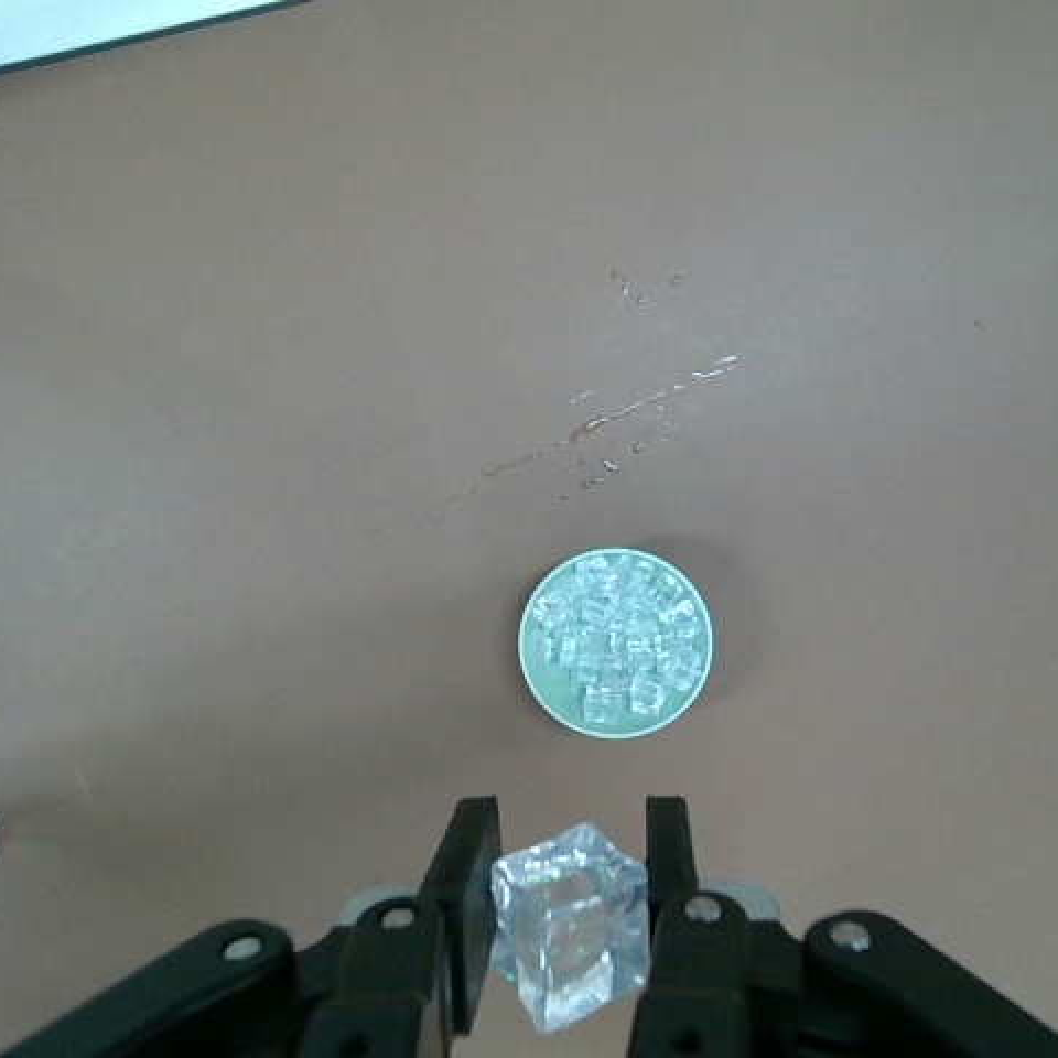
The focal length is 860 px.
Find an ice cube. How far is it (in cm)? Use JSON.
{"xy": [571, 926], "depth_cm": 14.7}
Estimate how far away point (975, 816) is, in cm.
65.9
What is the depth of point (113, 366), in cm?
62.2
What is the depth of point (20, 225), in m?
0.612
